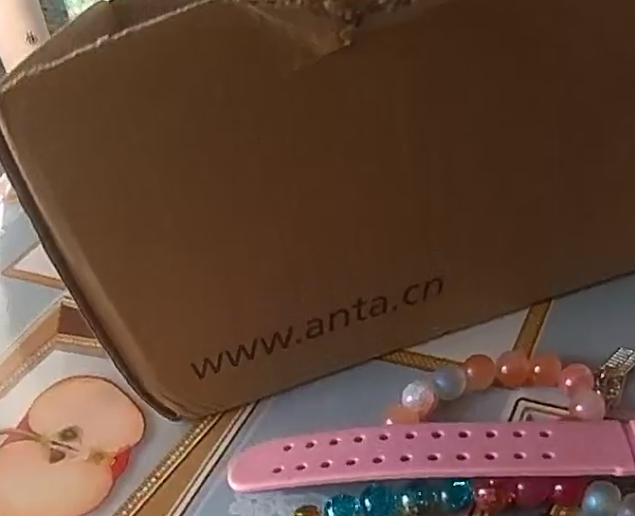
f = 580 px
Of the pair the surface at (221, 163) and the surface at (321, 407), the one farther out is the surface at (321, 407).
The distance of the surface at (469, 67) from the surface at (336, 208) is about four centimetres.
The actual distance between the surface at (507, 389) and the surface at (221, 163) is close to ten centimetres.
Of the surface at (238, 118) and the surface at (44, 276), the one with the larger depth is the surface at (44, 276).
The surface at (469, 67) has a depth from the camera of twelve centimetres.
